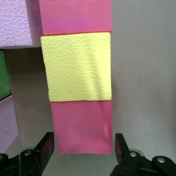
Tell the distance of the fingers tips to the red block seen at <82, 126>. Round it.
3 cm
